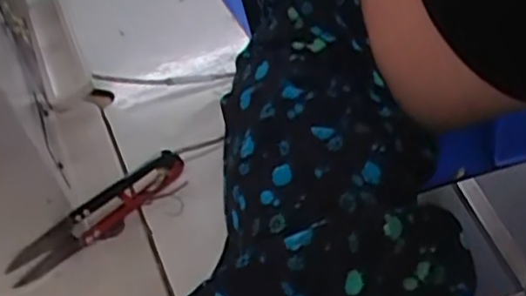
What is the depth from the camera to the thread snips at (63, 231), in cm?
36.5
